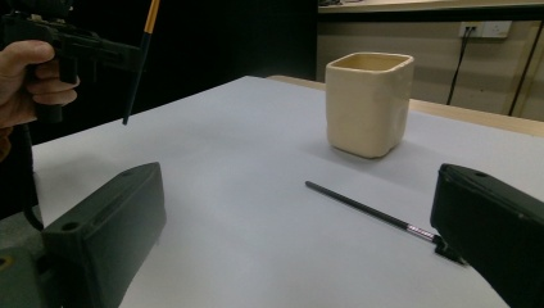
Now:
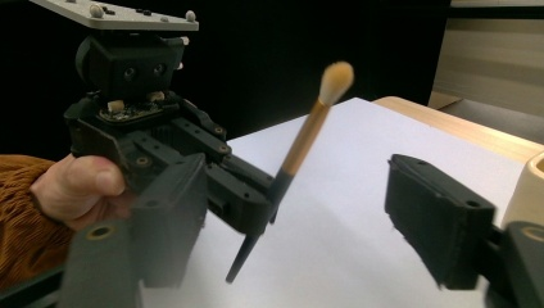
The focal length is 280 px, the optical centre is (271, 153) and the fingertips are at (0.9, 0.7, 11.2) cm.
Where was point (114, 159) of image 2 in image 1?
[45, 39]
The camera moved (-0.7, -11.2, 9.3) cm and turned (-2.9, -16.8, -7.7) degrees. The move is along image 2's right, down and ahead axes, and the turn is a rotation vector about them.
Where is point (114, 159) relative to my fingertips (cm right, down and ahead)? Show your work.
Match in image 1: (45, 39)
Lens distortion: small
With the camera's turn undone = (45, 39) rotated by (2.9, 16.8, 7.7) degrees = (169, 21)
Shift in y = 21 - 159 = -138 px
Pixels from centre = 21 - 153 = -132 px
Depth = (focal length · move down - pixels from centre · move ahead) / shift = (280 · (-11.2) - (-132) · 9.3) / (-138) = (-3136 - (-1227.6)) / (-138) = -1908.4 / (-138) = 13.8 cm
Right of the camera = (x - centre x) · depth / focal length = (114 - 271) · 13.8 / 280 = -7.7 cm
Down from the camera = (y - centre y) · depth / focal length = (159 - 153) · 13.8 / 280 = 0.3 cm
Offset = (right, down, depth) - fingertips = (-7.7, 0.3, 13.8) - (0.9, 0.7, 11.2) = (-8.6, -0.4, 2.6) cm
Between the fingers? no
